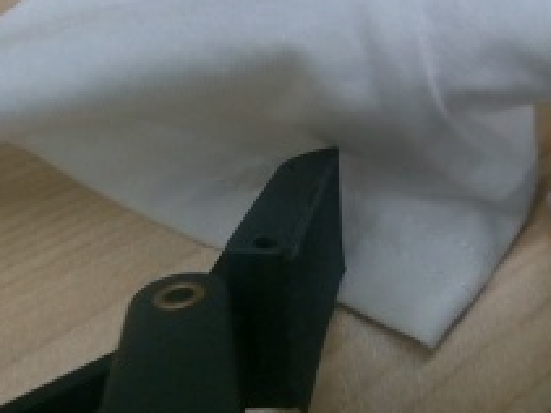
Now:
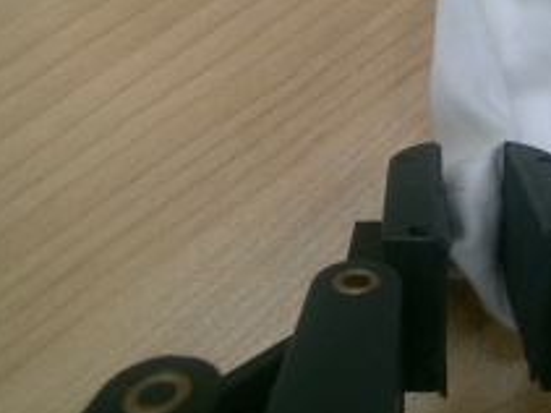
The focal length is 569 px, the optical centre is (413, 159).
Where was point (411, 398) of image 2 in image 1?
on the gripper
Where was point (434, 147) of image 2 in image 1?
on the gripper
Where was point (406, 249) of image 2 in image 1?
on the gripper
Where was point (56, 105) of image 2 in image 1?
out of view
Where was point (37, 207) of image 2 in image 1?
out of view
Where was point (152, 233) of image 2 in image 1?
out of view
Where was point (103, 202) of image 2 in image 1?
out of view
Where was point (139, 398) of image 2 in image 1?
on the gripper
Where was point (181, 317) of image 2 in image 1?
out of view
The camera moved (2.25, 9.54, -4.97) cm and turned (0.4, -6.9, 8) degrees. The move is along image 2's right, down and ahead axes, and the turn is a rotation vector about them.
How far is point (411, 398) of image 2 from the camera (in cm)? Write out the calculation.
In image 1: it moves with the camera, so can't triangulate
Depth: about 10.5 cm
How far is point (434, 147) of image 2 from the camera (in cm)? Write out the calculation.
In image 1: it moves with the camera, so can't triangulate
Depth: about 10.0 cm
